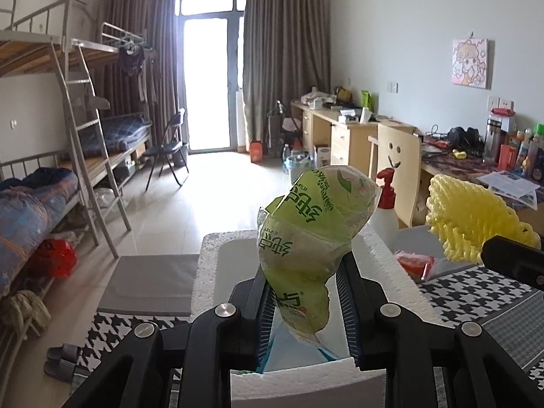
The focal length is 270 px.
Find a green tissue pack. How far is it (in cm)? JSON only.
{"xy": [311, 234], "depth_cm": 9.9}
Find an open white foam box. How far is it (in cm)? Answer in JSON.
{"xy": [216, 270], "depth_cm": 21.3}
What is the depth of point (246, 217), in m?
2.15
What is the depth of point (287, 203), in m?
0.10
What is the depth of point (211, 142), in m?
3.72
